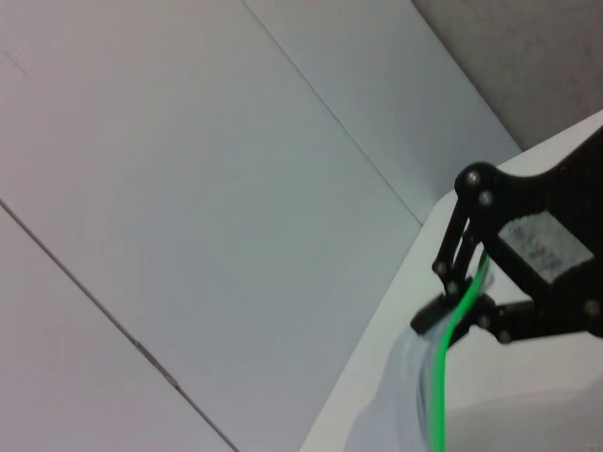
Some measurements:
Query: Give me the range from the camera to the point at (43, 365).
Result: 41.9 cm
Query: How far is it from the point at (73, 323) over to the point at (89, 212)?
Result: 9.0 cm
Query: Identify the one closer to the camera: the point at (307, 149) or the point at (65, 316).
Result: the point at (65, 316)
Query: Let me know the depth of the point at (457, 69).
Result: 85.5 cm
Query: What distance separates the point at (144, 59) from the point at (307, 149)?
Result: 19.9 cm
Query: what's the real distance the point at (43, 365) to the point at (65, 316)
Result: 3.8 cm
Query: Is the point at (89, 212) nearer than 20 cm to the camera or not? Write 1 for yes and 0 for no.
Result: 0
